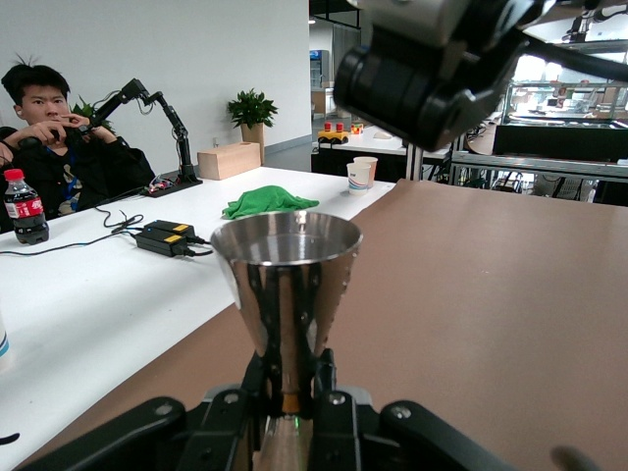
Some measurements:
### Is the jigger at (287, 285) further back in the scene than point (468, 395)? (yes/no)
No.

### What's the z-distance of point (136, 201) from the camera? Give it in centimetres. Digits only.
109.6

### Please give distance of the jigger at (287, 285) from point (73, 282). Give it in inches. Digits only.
27.7

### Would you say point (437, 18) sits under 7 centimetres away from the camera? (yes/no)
No.

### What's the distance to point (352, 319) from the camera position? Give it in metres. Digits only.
0.542

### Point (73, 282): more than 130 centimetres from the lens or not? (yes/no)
No.

